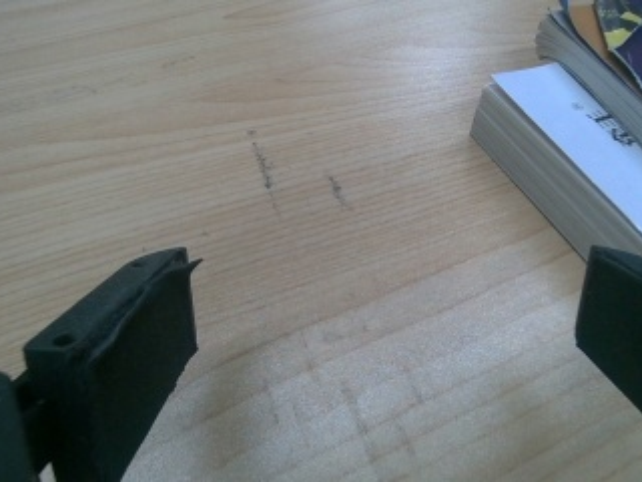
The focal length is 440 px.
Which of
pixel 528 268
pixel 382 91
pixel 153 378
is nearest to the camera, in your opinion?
pixel 153 378

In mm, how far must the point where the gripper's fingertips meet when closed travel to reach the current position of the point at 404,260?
21

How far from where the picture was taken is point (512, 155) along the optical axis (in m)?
0.141

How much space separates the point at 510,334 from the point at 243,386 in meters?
0.073

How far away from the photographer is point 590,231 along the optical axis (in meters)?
0.122

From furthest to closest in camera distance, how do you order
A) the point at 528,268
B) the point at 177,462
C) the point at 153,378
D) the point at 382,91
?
the point at 382,91 → the point at 528,268 → the point at 177,462 → the point at 153,378

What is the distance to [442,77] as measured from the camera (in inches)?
6.99

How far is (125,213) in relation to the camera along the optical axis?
14.5cm

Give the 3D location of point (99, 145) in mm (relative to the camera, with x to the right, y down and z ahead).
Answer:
(-81, -35, 163)

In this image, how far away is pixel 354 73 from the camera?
181 mm

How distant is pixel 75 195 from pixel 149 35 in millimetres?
94

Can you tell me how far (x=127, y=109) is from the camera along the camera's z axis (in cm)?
17.3

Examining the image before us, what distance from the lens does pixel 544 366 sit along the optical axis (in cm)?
11.2

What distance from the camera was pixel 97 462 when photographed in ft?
0.205

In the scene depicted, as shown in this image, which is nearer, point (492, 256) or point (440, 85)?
point (492, 256)

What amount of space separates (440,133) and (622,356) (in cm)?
10.3

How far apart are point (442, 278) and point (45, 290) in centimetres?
11.7

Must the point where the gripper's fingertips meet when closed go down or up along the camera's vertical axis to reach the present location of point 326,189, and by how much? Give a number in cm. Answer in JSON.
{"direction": "up", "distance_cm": 2.5}

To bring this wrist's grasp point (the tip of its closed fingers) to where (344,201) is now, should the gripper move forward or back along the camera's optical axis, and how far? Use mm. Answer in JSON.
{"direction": "forward", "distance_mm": 31}

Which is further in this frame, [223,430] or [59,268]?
[59,268]

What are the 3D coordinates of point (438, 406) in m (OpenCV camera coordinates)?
(0.029, 0.041, 0.107)

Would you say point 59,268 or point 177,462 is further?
point 59,268

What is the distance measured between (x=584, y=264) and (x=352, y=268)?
0.230ft

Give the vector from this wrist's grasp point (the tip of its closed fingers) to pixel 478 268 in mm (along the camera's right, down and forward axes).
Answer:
(33, 1, 15)

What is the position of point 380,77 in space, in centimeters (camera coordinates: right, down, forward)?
(2.5, -6.7, 17.9)

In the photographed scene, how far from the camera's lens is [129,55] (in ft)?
0.633
